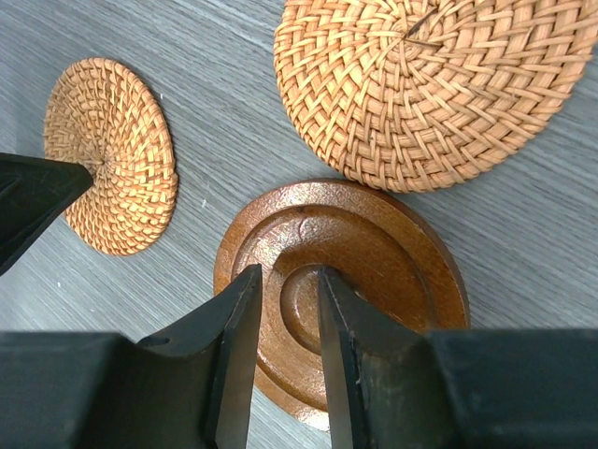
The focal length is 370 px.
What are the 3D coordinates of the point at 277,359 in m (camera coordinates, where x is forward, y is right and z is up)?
(0.165, -0.008, -0.059)

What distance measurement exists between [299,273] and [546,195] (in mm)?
90

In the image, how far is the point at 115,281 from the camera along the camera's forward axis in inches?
8.85

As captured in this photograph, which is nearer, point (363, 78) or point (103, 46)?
point (363, 78)

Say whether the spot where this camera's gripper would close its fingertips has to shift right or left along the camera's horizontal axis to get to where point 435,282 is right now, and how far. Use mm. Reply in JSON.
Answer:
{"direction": "right", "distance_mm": 50}

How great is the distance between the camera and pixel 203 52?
0.158 m

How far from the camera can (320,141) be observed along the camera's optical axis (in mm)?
137

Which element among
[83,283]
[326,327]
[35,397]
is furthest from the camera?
[83,283]

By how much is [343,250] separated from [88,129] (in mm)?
156

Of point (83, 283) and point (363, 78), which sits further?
point (83, 283)

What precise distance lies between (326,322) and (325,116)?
0.243ft

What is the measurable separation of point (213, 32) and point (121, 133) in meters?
0.072

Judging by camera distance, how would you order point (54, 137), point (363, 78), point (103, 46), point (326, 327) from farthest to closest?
point (54, 137) > point (103, 46) > point (363, 78) > point (326, 327)

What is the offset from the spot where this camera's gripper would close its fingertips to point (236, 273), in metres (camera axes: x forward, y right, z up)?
(0.015, -0.023, -0.002)

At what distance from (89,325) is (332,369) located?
0.223m

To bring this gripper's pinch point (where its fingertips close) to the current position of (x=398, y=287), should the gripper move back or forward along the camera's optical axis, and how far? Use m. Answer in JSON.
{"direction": "back", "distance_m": 0.019}

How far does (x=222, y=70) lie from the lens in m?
0.156

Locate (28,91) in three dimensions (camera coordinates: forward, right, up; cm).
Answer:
(22.4, -16.4, 8.5)

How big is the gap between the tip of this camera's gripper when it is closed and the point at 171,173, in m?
0.078

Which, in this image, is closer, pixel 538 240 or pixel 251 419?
pixel 538 240

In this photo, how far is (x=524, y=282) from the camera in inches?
4.68

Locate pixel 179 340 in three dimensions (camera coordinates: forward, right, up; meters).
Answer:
(0.072, -0.023, -0.022)

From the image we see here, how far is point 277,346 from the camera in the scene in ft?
0.537

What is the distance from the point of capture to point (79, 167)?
19.2cm

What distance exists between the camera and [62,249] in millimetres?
246

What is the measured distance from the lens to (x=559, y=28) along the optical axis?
99mm

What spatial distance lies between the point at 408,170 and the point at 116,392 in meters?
0.111
